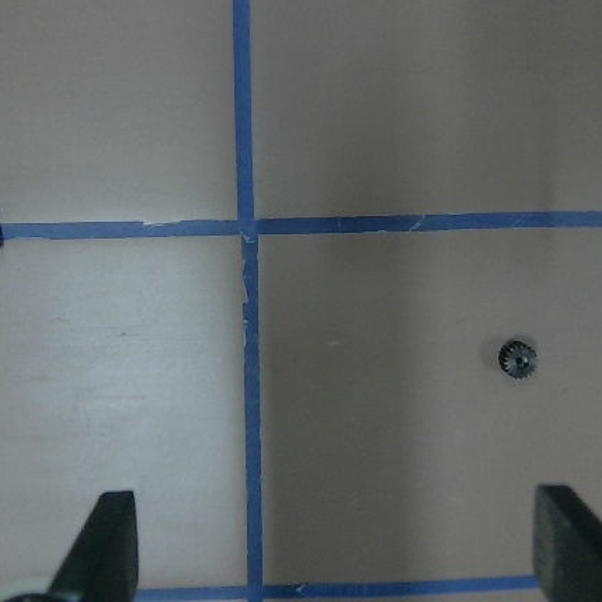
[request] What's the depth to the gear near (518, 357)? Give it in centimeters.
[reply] approx. 40.6cm
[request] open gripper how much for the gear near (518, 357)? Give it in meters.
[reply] approx. 0.024m
